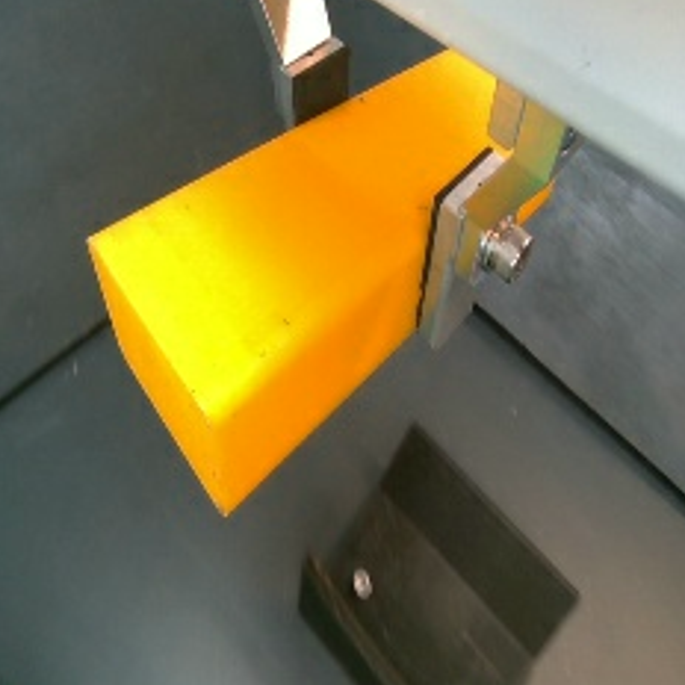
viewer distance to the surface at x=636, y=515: 0.323 metres.
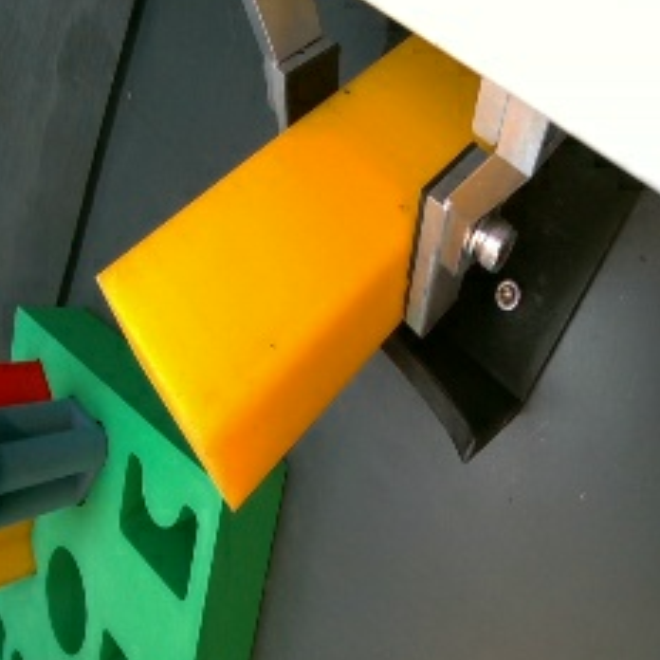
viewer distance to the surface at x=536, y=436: 0.183 metres.
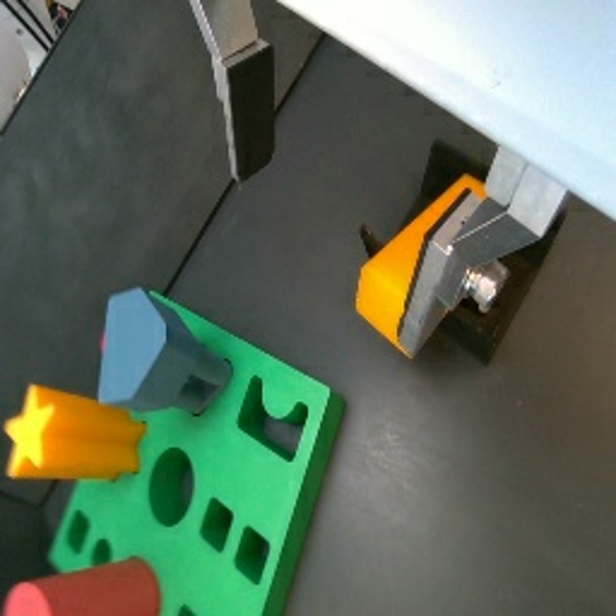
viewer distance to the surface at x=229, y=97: 0.135 metres.
